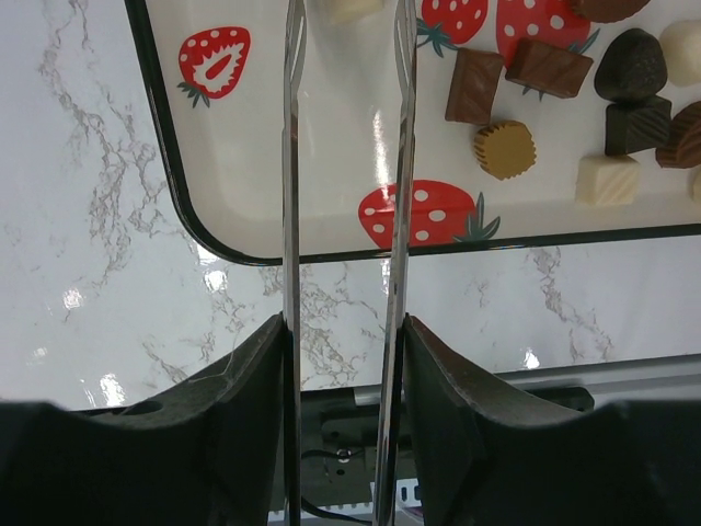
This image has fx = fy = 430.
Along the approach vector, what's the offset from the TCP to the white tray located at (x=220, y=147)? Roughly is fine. Around 12 centimeters forward.
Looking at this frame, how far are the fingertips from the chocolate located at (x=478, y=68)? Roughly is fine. 14 centimeters in a straight line.
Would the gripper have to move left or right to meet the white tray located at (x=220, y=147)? I'm going with left.
